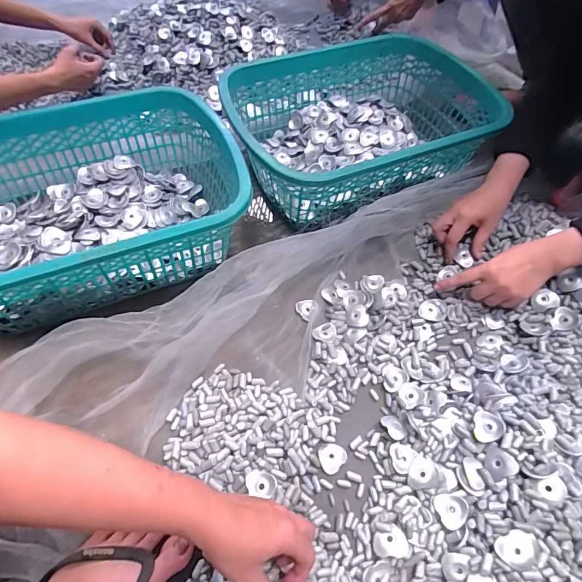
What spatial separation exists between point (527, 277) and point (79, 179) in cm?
71.9

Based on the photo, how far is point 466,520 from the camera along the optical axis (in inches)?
17.64

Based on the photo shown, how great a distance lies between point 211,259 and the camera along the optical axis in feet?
2.112

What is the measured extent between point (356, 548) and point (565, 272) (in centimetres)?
47.3

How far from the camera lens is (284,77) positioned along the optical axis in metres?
0.767

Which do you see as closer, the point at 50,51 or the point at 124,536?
the point at 124,536

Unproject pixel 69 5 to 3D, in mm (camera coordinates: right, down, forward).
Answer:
(-622, -803, 1139)

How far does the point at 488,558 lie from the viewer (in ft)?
1.382

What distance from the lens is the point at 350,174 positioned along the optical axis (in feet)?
1.909

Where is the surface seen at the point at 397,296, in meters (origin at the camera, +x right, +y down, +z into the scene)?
(0.164, 0.008, 0.626)

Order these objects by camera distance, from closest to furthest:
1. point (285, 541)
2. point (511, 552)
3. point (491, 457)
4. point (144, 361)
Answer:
point (285, 541) → point (511, 552) → point (491, 457) → point (144, 361)

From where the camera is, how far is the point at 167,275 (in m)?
0.623

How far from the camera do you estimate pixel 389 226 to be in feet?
2.155

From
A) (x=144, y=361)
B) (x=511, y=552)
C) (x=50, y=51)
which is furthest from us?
(x=50, y=51)

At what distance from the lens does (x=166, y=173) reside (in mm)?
779

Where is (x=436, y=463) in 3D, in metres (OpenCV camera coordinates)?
(0.176, 0.209, 0.492)

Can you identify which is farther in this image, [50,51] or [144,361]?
[50,51]

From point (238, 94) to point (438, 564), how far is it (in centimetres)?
76.8

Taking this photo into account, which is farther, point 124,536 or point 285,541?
point 124,536

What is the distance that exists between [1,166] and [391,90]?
760mm

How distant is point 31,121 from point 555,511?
877 millimetres

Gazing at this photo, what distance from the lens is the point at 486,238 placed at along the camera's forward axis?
64.0 cm

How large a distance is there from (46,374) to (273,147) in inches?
22.83
